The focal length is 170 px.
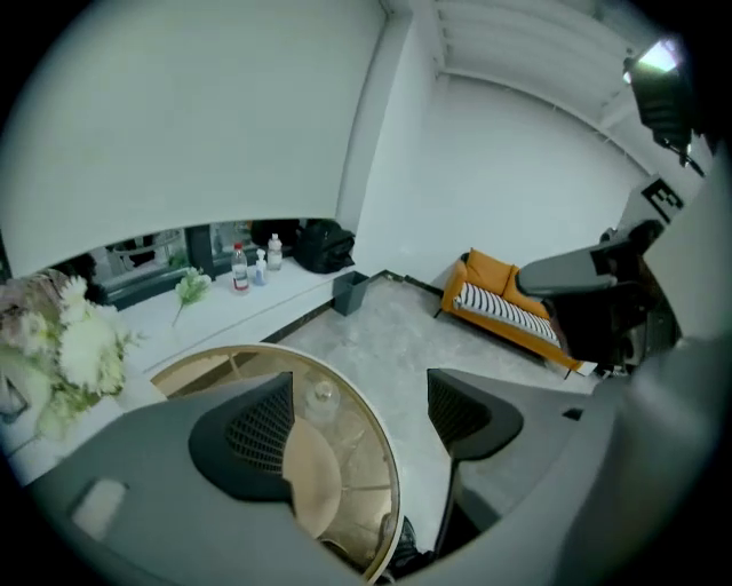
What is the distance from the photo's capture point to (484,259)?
1658 millimetres

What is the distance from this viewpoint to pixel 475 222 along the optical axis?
1724 mm

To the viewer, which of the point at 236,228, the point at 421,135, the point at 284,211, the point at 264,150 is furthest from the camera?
the point at 421,135

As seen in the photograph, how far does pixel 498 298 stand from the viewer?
58.69 inches

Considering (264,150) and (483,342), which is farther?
(483,342)

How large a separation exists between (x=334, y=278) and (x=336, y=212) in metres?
0.523

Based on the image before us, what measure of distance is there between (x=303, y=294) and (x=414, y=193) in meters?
1.769

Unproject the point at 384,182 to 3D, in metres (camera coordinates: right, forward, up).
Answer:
(0.172, 1.297, 0.890)

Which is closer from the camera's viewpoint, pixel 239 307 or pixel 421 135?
pixel 239 307

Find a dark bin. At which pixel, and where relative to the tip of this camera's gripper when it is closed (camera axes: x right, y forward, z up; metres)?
[350, 291], offset (-0.108, 1.148, 0.041)

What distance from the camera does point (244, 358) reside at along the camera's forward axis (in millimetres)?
431

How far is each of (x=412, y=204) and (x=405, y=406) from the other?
2071 mm

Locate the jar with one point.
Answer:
(323,396)

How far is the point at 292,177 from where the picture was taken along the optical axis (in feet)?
2.668

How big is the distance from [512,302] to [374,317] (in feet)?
4.808

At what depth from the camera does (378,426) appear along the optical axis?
1.028ft

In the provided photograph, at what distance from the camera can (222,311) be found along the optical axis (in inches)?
23.75

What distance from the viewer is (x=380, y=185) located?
4.146 feet

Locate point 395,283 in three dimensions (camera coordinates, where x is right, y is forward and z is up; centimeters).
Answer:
(40.8, 225.0, 8.4)
